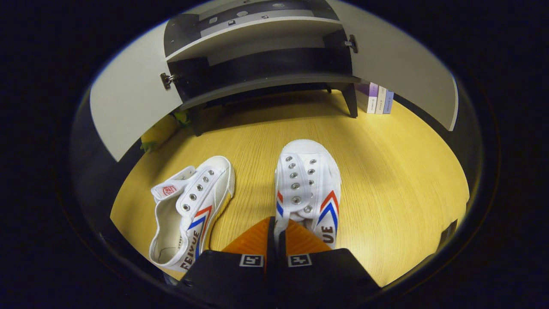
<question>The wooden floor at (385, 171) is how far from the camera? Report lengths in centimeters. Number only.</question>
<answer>18.0</answer>
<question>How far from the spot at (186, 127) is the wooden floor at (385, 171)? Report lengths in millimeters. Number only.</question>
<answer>599</answer>
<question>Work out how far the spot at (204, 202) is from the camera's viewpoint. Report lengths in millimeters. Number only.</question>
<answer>144</answer>
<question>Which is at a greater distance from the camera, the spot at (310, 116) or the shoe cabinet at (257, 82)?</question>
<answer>spot at (310, 116)</answer>
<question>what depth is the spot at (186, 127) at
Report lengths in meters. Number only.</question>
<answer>0.429</answer>
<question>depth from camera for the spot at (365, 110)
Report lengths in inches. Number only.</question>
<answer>13.2</answer>
